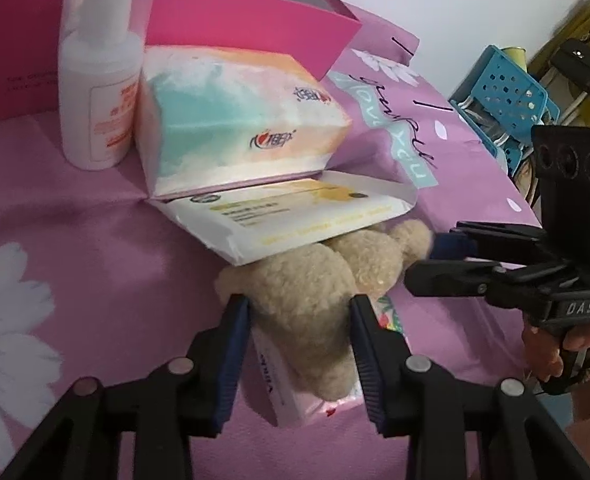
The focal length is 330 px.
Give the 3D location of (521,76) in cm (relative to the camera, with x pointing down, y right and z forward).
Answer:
(-41.5, 58.9, 61.4)

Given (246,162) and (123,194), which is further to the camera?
(246,162)

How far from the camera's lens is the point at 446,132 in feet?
1.320

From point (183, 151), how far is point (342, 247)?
0.085 m

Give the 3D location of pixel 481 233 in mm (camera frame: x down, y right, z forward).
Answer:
(-3, 124, 192)

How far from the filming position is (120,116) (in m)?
0.140

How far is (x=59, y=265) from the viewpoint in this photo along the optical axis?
0.410 feet

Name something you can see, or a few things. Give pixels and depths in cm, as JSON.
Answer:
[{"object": "pink floral tissue pack", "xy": [305, 397], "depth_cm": 12.4}, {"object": "blue basket", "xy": [502, 97], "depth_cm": 68.4}, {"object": "open pink box", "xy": [185, 17], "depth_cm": 15.3}, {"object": "pastel tissue pack", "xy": [232, 123], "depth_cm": 14.8}, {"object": "white pump bottle", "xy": [101, 71], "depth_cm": 11.2}, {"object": "flat yellow-white wipes pack", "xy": [290, 218], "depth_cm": 13.8}]

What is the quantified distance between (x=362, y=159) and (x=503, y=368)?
0.221 m

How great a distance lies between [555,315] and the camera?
0.111 metres

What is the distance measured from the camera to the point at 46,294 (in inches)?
4.53

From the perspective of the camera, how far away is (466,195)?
0.336m

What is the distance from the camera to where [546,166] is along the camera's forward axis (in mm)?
169

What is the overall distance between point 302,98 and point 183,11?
9.2 cm

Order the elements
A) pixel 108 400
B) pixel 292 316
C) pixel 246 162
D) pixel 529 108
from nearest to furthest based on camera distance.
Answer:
pixel 108 400
pixel 292 316
pixel 246 162
pixel 529 108

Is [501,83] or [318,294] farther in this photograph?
[501,83]

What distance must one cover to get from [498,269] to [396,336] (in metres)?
0.087

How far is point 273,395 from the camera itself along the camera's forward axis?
0.447ft
